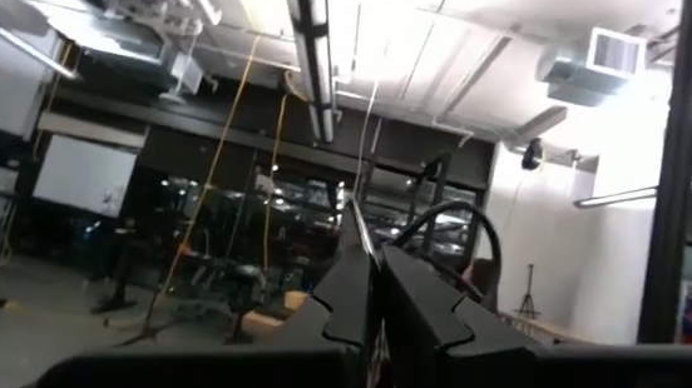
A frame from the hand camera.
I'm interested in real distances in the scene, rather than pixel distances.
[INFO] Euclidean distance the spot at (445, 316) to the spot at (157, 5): 4.57 m
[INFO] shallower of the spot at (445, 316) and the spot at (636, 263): the spot at (445, 316)
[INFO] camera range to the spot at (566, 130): 4.14 m
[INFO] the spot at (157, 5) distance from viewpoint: 3.83 m
